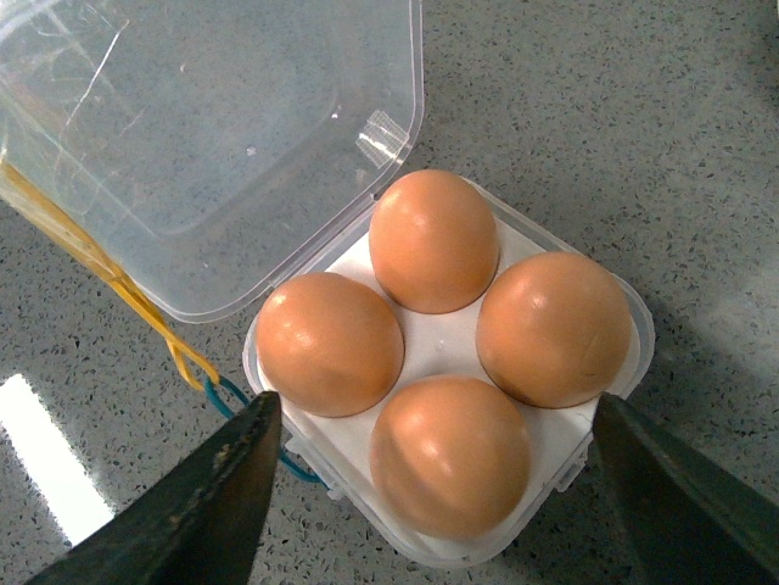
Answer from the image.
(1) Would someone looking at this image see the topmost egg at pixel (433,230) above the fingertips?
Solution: yes
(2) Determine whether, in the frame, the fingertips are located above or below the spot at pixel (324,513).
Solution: above
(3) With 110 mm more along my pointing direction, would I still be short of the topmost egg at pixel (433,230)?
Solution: no
